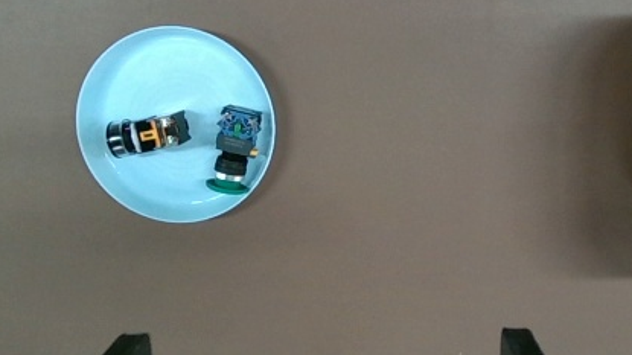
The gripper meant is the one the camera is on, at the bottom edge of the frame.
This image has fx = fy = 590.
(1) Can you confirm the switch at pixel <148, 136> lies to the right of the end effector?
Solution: No
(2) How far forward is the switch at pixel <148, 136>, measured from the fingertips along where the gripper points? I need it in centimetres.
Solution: 36.4 centimetres
